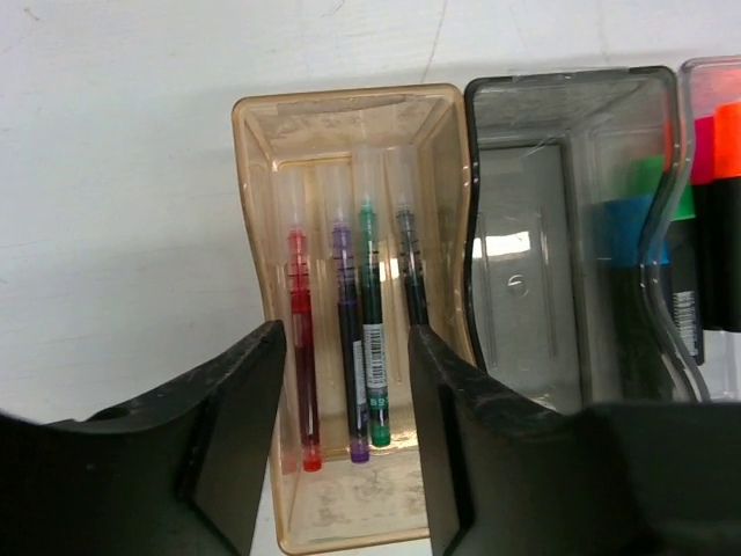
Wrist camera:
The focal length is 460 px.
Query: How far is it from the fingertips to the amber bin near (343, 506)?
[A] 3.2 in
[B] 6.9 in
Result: [A]
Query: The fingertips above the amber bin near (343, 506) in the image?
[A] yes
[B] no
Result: [A]
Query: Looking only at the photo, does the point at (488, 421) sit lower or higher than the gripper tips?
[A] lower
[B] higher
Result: [A]
